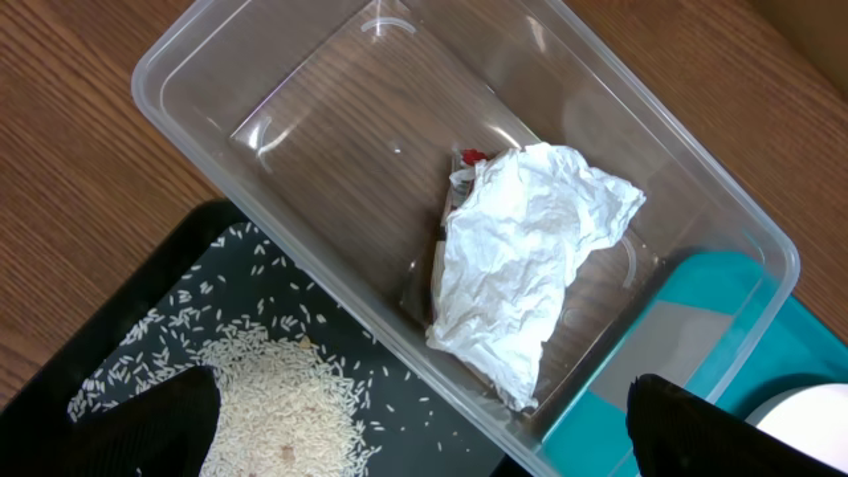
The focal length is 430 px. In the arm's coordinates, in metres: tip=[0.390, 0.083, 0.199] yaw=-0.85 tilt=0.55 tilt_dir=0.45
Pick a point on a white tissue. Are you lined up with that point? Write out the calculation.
White tissue: pixel (549, 210)
Spot straight below the gripper: (385, 325)
Error right in the picture ≈ 0.108 m
Error up in the picture ≈ 0.065 m
Picture right, in the arm's axes = (cos(yaw), sin(yaw)) = (cos(-0.85), sin(-0.85)) = (0.660, -0.751)
Picture up, in the arm's axes = (-sin(yaw), cos(yaw)) = (0.751, 0.660)
Move = error right × picture right + error up × picture up = 0.108 × (0.660, -0.751) + 0.065 × (0.751, 0.660) = (0.120, -0.038) m
Target = tip + move = (0.390, 0.083) + (0.120, -0.038) = (0.510, 0.045) m
Distance to move = √(0.120² + (-0.038)²) = 0.126 m
Lined up (within 0.02 m)? 0.126 ≥ 0.02, so no
